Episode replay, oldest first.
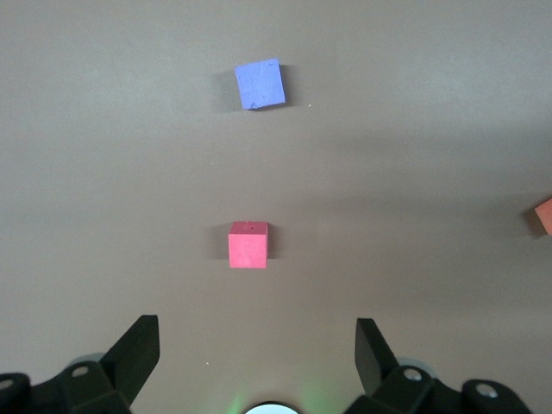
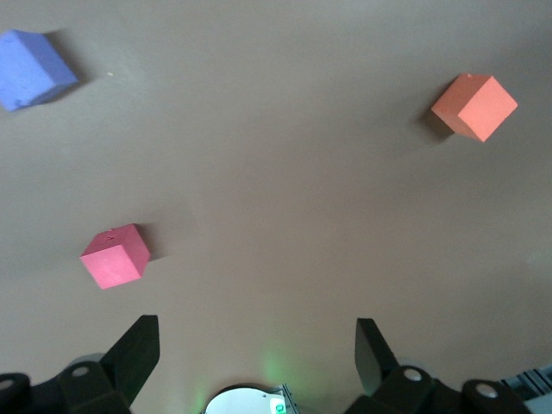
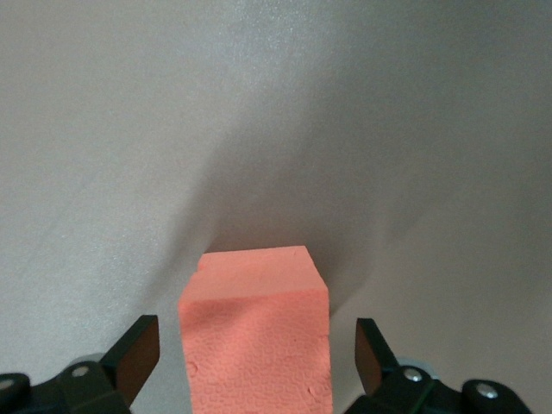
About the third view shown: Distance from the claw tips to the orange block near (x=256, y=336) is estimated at 1.6 inches.
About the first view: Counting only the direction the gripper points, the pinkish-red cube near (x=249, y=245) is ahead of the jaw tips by 14.5 inches.
